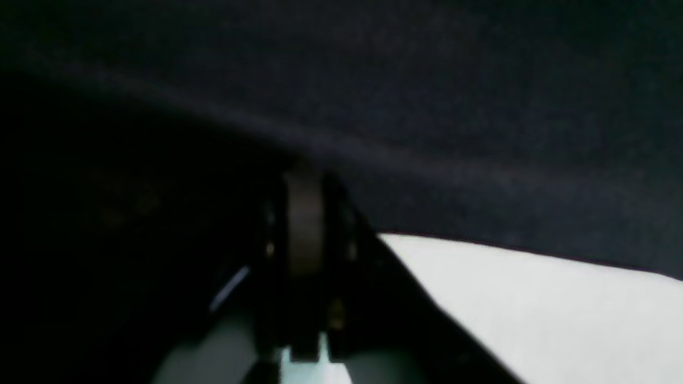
Prompt: Could you estimate how far point (x=316, y=114) is from the camera?
A. 11.6 centimeters
B. 20.8 centimeters
Response: A

Prompt: What distance is point (x=407, y=154) from the camera at?
A. 7.2 centimeters
B. 12.4 centimeters
Response: B

Prompt: For this image, determine the depth of point (x=309, y=106).
A. 7.8 centimeters
B. 17.0 centimeters
C. 11.5 centimeters
Response: C

Prompt: Tell me whether point (x=546, y=244) is closer to the camera than point (x=168, y=35).
A. Yes
B. No
Response: B

